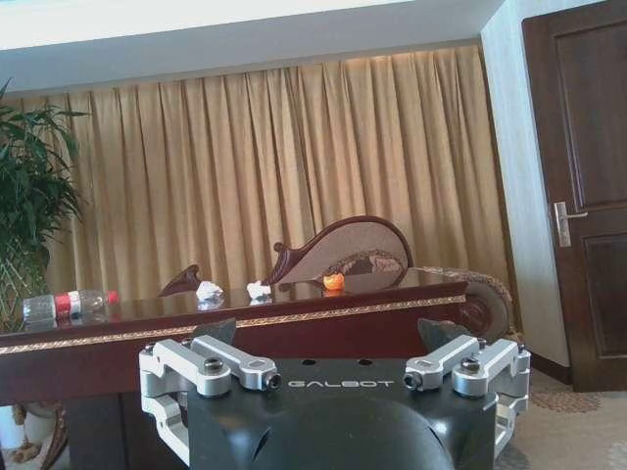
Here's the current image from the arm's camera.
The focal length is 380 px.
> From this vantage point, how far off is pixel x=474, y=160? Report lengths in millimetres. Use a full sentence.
The distance from the camera to pixel x=474, y=160 is 2958 mm.
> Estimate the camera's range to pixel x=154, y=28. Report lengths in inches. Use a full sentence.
From the lens, pixel x=154, y=28 is about 84.4 in away.
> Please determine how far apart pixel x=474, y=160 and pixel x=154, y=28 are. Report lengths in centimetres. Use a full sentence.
Pixel x=474, y=160 and pixel x=154, y=28 sit about 237.3 cm from each other.
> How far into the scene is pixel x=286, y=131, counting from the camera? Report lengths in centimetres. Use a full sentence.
From where the picture was taken, pixel x=286, y=131 is about 288.9 cm away.
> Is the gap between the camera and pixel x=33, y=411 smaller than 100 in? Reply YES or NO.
YES
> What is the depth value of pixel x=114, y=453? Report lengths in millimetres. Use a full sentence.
In camera coordinates, pixel x=114, y=453 has a depth of 1159 mm.
